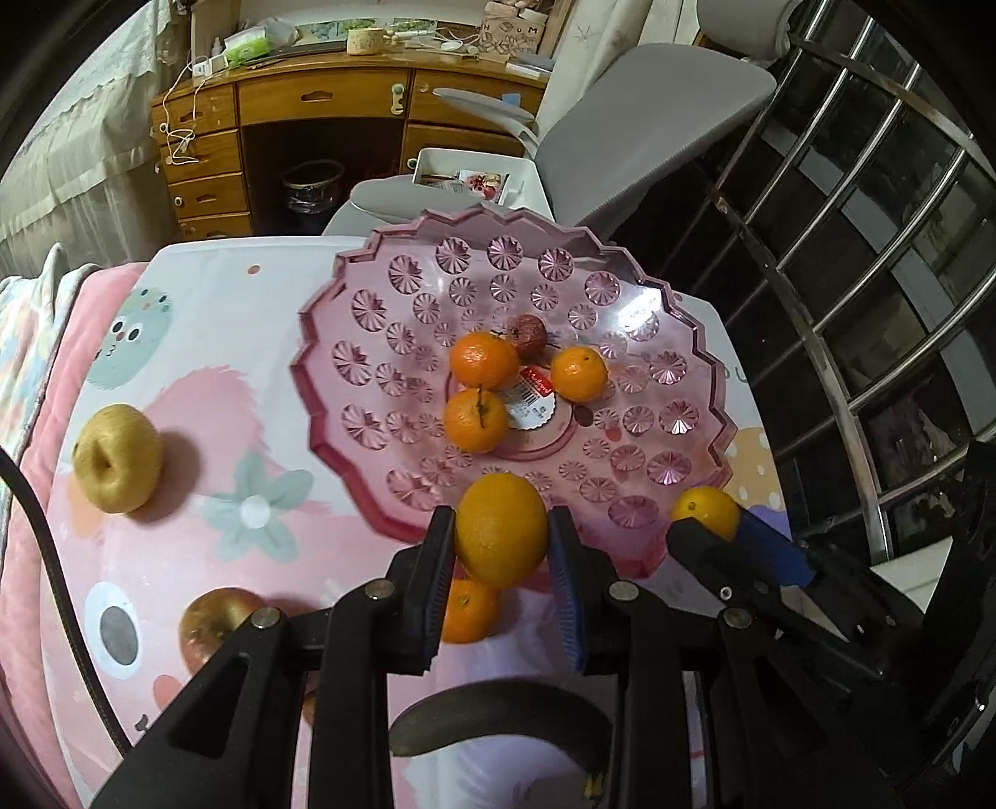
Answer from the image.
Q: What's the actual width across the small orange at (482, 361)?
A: Around 4.4 cm
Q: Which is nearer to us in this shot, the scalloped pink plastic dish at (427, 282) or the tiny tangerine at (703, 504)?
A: The tiny tangerine
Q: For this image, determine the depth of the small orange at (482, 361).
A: Around 23.2 cm
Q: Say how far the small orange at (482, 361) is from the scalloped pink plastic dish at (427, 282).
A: Around 8.2 cm
